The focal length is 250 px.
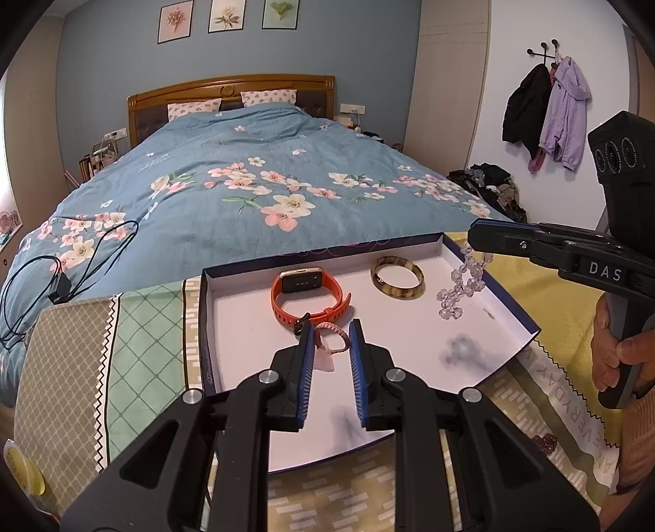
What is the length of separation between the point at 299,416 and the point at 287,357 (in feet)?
0.10

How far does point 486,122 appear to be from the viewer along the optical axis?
142.4cm

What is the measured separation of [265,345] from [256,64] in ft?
7.37

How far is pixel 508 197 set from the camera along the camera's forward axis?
132.6cm

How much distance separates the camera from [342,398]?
0.17 metres

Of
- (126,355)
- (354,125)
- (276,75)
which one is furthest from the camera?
(354,125)

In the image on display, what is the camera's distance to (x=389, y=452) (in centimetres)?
13.5

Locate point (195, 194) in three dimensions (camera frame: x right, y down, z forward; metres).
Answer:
(-0.303, -0.154, 0.494)

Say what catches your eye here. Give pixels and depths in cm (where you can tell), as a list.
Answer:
- pink bracelet (334, 338)
- box (213, 327): 20.2 cm

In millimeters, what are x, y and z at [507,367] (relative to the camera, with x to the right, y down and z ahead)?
(176, 103, 188)

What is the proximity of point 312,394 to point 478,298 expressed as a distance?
0.22m

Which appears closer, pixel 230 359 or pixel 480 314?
pixel 230 359

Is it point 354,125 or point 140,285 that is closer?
point 140,285

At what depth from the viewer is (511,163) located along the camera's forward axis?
1.33 meters

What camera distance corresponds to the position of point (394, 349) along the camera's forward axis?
20.6 centimetres

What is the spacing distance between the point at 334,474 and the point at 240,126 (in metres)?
1.75

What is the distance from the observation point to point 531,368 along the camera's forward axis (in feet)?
0.60

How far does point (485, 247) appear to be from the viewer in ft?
0.46
